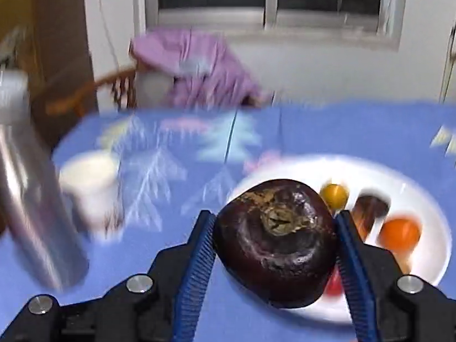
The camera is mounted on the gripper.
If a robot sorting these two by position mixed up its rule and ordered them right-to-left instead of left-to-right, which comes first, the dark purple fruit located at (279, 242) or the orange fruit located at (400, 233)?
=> the orange fruit
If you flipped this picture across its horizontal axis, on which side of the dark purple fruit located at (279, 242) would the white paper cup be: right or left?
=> left
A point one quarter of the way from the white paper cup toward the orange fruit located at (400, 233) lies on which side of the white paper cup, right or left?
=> right
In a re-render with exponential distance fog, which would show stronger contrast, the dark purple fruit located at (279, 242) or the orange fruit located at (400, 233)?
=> the dark purple fruit
